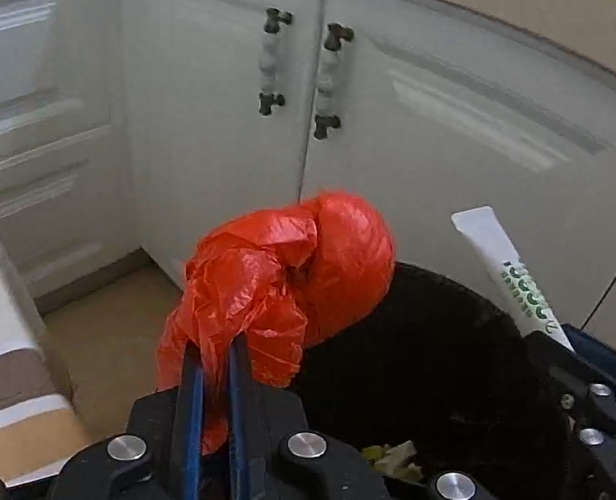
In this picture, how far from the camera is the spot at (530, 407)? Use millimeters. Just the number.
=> 315
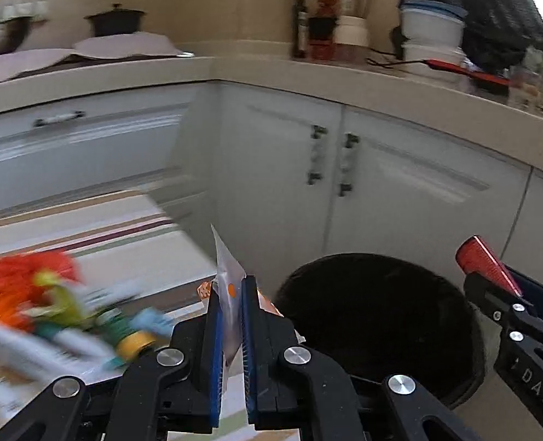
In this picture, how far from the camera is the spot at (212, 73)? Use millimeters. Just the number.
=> 778
